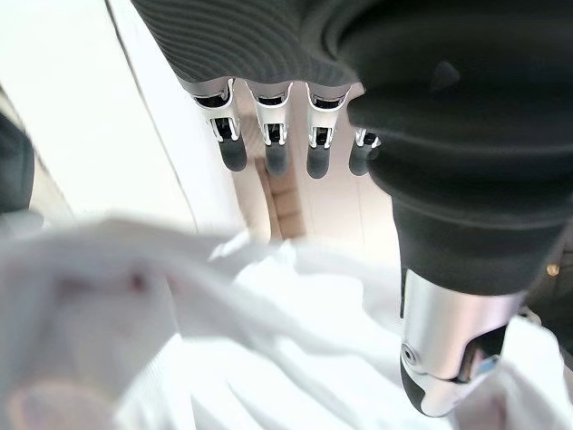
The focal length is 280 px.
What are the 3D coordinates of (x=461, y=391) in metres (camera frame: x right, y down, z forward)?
(0.051, 0.052, 0.079)

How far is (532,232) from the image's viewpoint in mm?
56

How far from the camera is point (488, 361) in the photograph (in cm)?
7.3

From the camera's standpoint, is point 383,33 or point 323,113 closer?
point 383,33

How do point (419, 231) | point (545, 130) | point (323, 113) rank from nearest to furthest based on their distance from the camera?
point (545, 130), point (419, 231), point (323, 113)

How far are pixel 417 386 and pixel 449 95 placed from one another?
83 mm

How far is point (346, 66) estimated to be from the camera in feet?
0.21

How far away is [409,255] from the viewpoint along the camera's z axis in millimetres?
72

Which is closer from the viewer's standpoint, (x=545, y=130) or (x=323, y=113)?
(x=545, y=130)

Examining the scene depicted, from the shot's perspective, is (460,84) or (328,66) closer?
(460,84)

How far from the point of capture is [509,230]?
0.06 metres

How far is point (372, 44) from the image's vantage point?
5.4 cm

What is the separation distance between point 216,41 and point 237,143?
0.09 metres

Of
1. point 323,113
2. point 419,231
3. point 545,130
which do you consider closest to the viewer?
point 545,130

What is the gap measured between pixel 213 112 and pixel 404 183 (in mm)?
105

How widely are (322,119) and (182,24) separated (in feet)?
0.33

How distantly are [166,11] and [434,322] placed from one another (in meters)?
0.10

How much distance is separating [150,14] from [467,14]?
0.07 meters

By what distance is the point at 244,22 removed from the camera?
0.220 ft

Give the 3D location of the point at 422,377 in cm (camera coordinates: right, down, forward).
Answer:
(4.1, 4.9, 8.2)

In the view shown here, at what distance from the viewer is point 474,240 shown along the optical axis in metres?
0.06

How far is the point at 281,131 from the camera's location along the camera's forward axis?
17.8cm

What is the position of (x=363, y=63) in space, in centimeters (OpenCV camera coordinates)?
(1.5, -3.0, 5.9)
